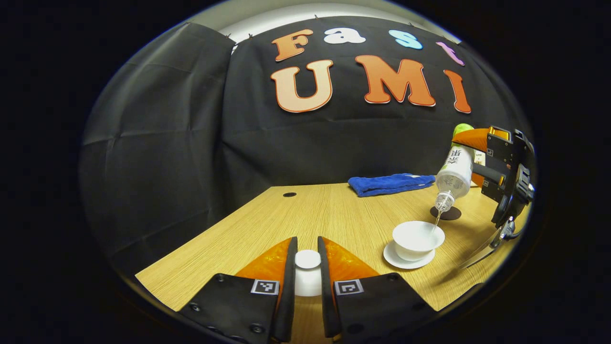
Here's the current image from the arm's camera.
From the camera, how far is the teacup lid @ (x=308, y=260)? Tell me briefly.
From the viewpoint of this photo, the teacup lid @ (x=308, y=260) is 101 mm away.

Please determine how far apart the white round teacup @ (x=418, y=235) and the white saucer @ (x=405, y=259) are. Tell me briefly.
Going straight from the white round teacup @ (x=418, y=235) to the white saucer @ (x=405, y=259) covers 48 mm.

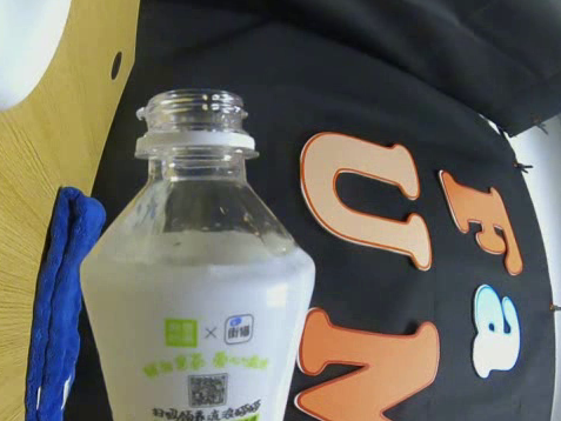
From the camera, how far is pixel (x=368, y=246)? Tell me briefly.
From the viewpoint of this photo, pixel (x=368, y=246) is 686 mm away.

Please determine how far apart pixel (x=362, y=229) and pixel (x=378, y=164) are. Tell me briefly.
Going straight from pixel (x=362, y=229) to pixel (x=378, y=164) covers 186 mm.

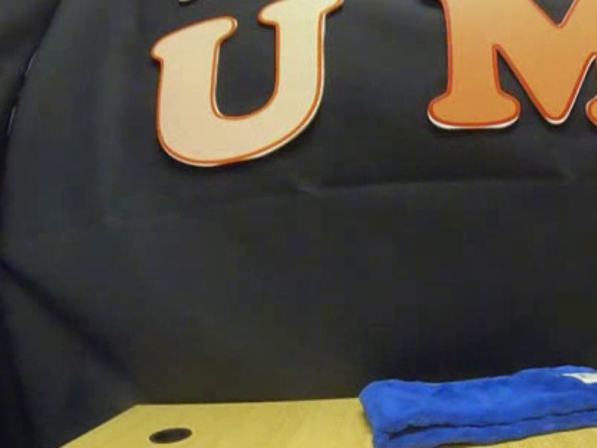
From the camera, how far is pixel (x=327, y=327)? Tell me briefly.
From the viewpoint of this photo, pixel (x=327, y=327) is 643 mm away.

Please determine how far apart pixel (x=208, y=288) and pixel (x=49, y=255) are. Tell me briefly.
Going straight from pixel (x=208, y=288) to pixel (x=49, y=255) covers 312 mm.

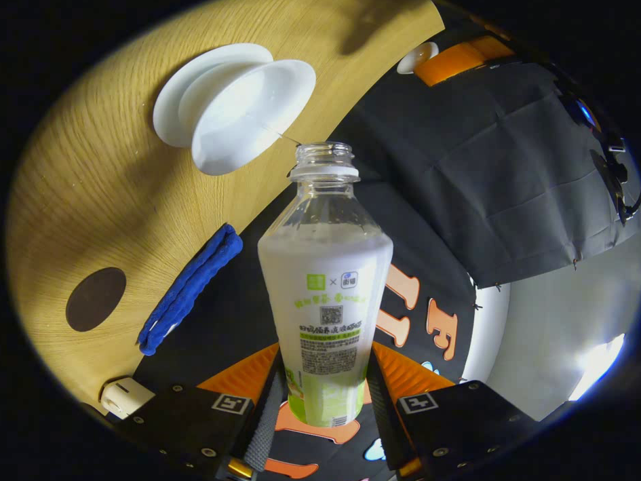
From the camera, how far is the teacup @ (x=250, y=112)? Tell me briefly.
From the viewpoint of this photo, the teacup @ (x=250, y=112) is 95 mm away.

Please determine how far apart the teacup @ (x=250, y=112) and the blue cloth @ (x=189, y=289) are. Tell me briefly.
Going straight from the teacup @ (x=250, y=112) to the blue cloth @ (x=189, y=289) covers 371 mm.

